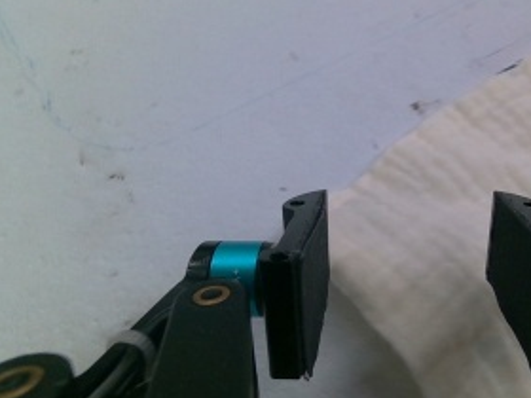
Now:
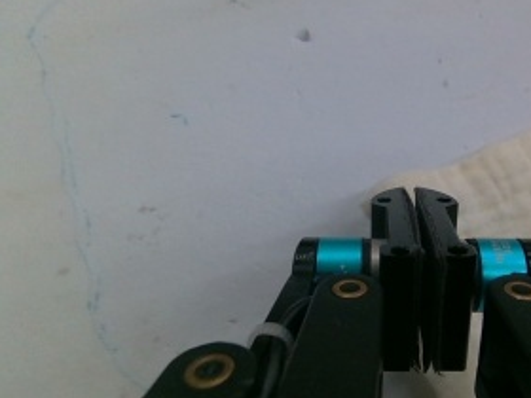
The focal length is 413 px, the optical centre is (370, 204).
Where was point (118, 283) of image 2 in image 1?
[63, 97]
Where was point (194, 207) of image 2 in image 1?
[113, 48]
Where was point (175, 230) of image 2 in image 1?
[100, 63]
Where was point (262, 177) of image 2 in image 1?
[162, 26]
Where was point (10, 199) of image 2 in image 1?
out of view
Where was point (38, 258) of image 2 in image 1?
out of view
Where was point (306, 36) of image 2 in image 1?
out of view
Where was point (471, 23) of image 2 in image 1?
out of view
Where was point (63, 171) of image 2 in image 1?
out of view
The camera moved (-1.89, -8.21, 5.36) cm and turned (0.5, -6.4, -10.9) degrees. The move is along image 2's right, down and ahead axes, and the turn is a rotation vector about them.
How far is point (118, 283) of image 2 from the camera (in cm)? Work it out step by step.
Match in image 1: (63, 97)
Lens distortion: small
Without the rotation = (63, 97) rotated by (-0.5, 6.4, 10.9) degrees = (153, 60)
Parallax in y = 60 - 283 = -223 px
Pixels from centre = 60 - 204 = -144 px
Depth = (focal length * move down - pixels from centre * move ahead) / parallax = (413 * (-8.21) - (-144) * 5.36) / (-223) = (-3390.73 - (-771.84)) / (-223) = -2618.89 / (-223) = 11.7 cm
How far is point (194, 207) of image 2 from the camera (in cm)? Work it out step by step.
Match in image 1: (113, 48)
Lens distortion: small
Without the rotation = (113, 48) rotated by (-0.5, 6.4, 10.9) degrees = (204, 22)
Parallax in y = 22 - 207 = -185 px
Pixels from centre = 22 - 204 = -182 px
Depth = (focal length * move down - pixels from centre * move ahead) / parallax = (413 * (-8.21) - (-182) * 5.36) / (-185) = (-3390.73 - (-975.52)) / (-185) = -2415.21 / (-185) = 13.1 cm
